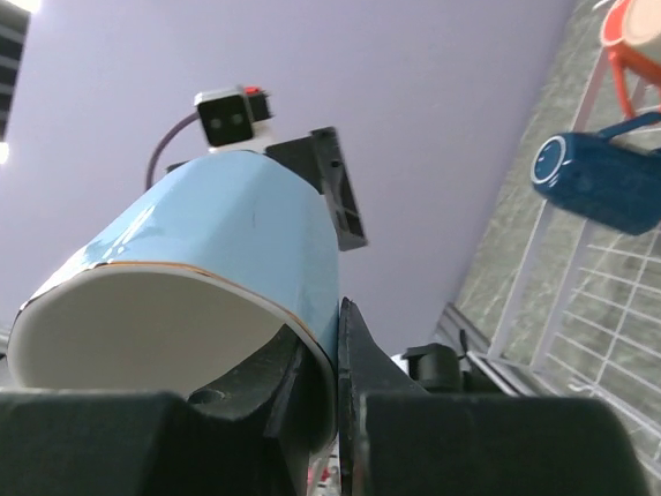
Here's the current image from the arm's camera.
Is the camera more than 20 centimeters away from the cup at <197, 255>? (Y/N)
N.
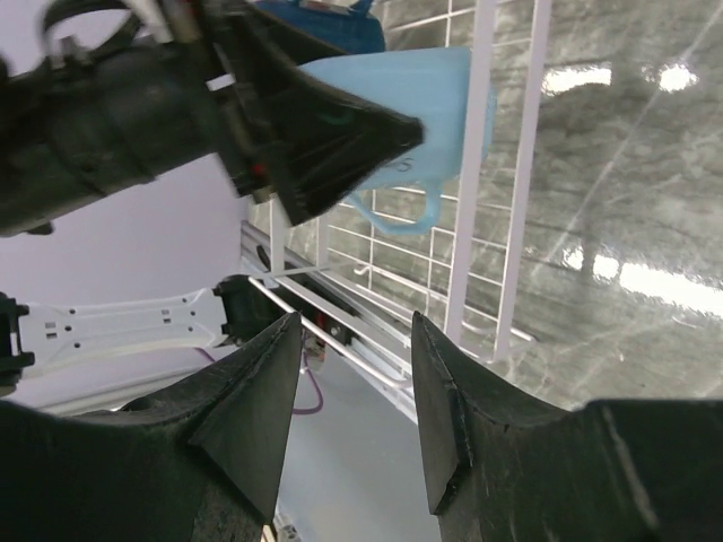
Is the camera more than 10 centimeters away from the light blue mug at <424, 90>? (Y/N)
Y.
